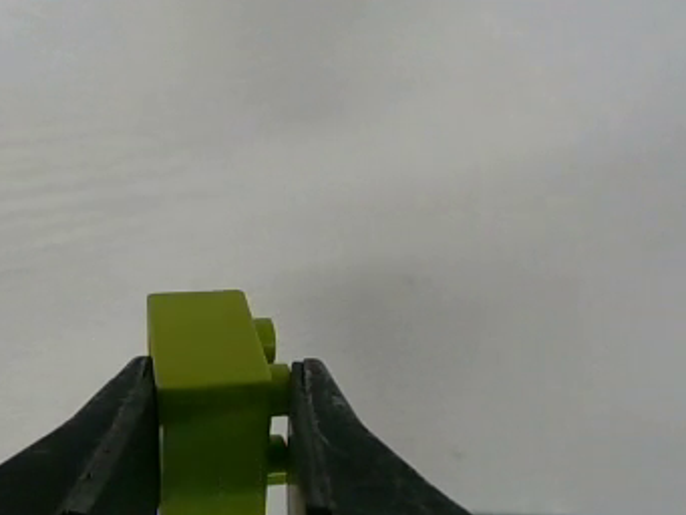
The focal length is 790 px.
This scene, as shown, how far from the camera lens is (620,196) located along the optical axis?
0.894 ft

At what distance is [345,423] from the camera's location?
0.357 feet

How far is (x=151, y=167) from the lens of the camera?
244 millimetres

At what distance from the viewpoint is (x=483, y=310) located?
27.4 centimetres

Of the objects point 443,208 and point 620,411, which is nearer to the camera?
point 443,208

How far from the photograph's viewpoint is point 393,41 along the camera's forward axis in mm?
249

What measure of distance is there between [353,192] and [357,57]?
42 mm

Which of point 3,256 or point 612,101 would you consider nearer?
point 3,256

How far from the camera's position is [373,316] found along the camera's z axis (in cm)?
26.7

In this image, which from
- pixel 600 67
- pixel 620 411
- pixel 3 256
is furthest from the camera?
pixel 620 411

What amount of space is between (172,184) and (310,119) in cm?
4.8

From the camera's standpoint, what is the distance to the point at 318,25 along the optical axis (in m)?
0.244

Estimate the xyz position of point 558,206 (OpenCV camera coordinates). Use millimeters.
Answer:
(70, -17, 270)

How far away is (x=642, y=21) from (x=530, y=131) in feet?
0.157

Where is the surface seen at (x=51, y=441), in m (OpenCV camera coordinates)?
(-0.038, 0.024, 0.097)

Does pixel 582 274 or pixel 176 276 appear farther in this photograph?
pixel 582 274

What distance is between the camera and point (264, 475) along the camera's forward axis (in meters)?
0.136

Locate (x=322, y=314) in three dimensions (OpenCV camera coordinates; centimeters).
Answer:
(-0.7, 1.9, 26.4)

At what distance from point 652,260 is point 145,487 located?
8.45 inches

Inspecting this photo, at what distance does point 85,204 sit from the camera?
0.798 feet

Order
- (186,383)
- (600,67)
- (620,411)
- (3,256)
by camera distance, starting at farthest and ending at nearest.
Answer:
(620,411), (600,67), (3,256), (186,383)

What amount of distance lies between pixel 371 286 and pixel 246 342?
0.434ft

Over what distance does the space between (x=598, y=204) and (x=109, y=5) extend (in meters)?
0.169
